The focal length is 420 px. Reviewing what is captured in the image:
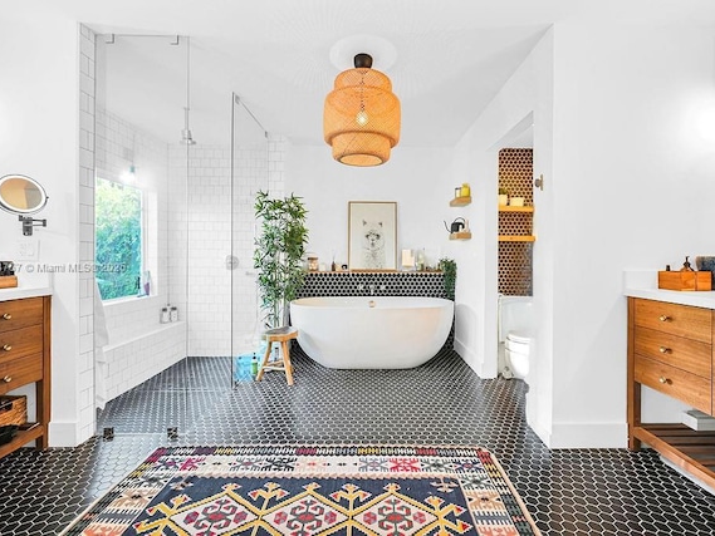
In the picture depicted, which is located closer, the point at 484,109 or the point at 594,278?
the point at 594,278

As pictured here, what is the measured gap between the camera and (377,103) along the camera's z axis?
240 cm

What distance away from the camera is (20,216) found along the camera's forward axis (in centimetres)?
258

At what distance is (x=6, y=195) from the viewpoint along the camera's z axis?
8.37 ft

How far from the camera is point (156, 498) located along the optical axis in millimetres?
1980

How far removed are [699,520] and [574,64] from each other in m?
2.50

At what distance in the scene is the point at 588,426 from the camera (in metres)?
2.55

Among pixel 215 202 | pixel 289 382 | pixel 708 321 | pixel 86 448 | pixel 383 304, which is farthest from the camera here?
pixel 383 304

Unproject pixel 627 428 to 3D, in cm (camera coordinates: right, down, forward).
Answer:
(166, 99, 254)

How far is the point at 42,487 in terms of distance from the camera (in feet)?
6.92

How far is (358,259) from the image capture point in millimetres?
5446

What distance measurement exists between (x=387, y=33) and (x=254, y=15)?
2.73ft

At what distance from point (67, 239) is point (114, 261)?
0.95 ft

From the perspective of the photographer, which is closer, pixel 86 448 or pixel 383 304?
pixel 86 448

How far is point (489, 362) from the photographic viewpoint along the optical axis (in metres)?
4.08

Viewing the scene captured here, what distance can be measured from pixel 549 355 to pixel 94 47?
355 cm

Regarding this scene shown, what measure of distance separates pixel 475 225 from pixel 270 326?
2.38 meters

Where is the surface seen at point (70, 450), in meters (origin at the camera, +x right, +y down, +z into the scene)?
(-1.72, 1.09, 2.54)

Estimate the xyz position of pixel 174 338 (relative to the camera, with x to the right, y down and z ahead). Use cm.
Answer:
(-133, 51, 306)

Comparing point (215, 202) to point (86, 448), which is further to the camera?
point (215, 202)

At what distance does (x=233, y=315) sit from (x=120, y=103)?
1.71m

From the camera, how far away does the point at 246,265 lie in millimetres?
3693

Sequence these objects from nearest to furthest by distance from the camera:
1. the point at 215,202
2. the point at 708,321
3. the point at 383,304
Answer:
the point at 708,321
the point at 215,202
the point at 383,304
